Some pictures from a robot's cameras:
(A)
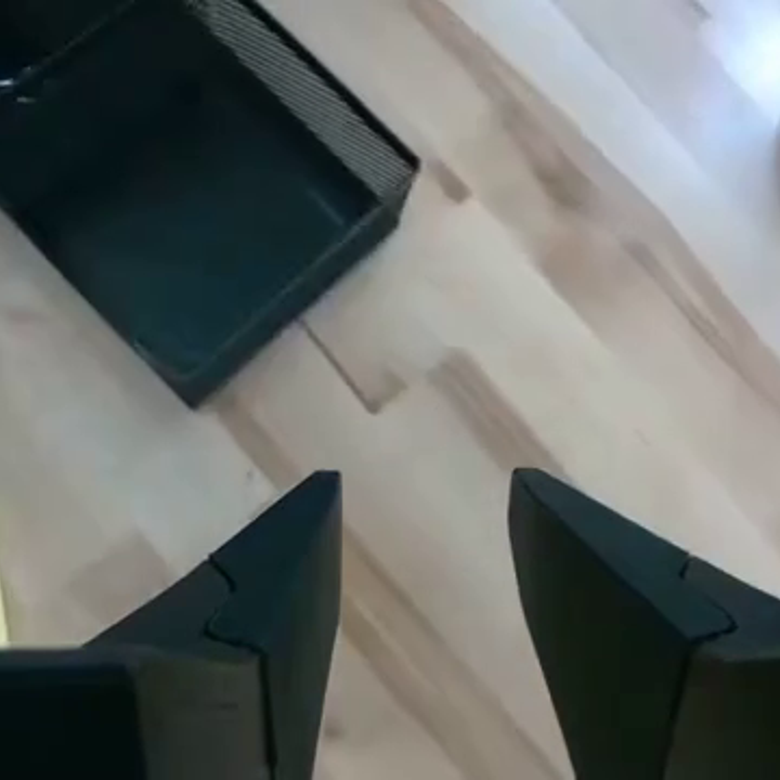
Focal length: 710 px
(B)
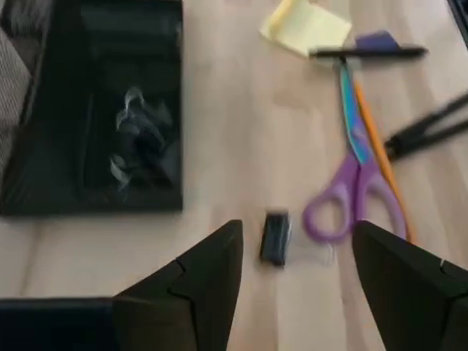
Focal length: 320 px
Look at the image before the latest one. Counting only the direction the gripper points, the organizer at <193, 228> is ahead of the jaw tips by 17 centimeters.
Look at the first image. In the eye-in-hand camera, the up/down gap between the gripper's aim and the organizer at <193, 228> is 2 centimeters up.
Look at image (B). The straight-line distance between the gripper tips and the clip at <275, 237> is 11 centimeters.
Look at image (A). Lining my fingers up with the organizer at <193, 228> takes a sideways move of 8 centimeters to the left.
